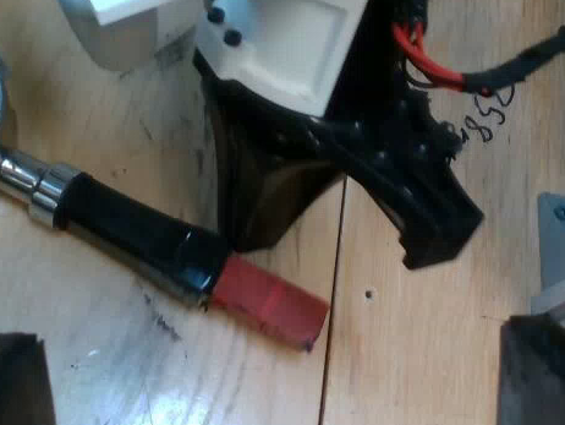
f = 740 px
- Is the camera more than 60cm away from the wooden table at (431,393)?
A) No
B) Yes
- A)
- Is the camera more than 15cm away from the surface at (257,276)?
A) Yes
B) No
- A)
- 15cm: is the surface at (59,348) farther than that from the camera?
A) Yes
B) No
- A)
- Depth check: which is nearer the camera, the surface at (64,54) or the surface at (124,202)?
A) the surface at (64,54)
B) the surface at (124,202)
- B)
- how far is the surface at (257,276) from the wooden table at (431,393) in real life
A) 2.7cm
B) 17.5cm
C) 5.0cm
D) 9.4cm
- D)
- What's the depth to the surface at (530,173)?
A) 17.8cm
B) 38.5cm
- B)
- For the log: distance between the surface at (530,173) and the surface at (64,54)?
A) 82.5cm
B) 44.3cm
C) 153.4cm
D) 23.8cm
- D)
